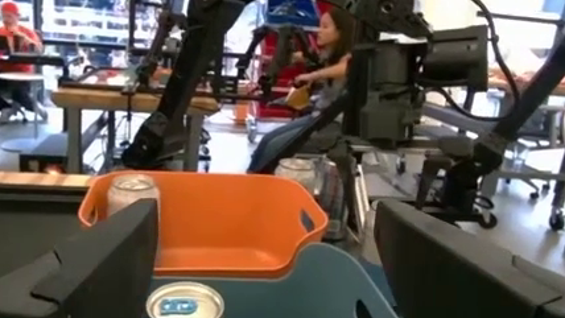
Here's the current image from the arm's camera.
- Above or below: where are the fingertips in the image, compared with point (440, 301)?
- above
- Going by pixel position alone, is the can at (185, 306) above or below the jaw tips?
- below
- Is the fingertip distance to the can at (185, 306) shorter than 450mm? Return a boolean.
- true
